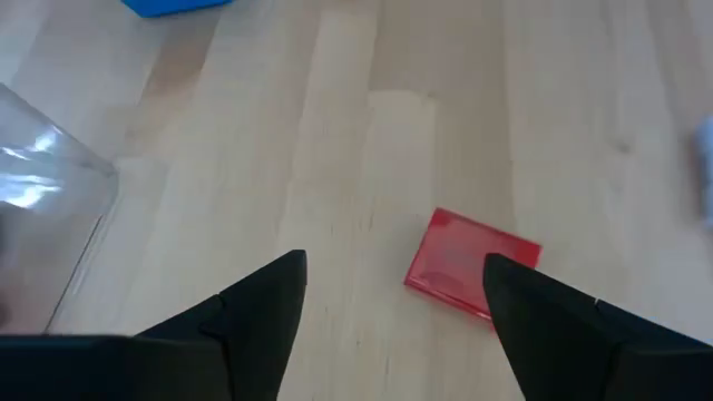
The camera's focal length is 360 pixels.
(1) Is the pointing axis of your fingers within 30 millimeters of the red block located at x=471, y=265?
Solution: no
(2) The red block located at x=471, y=265 — how far ahead of the fingertips along the approach axis?
Solution: 59 millimeters
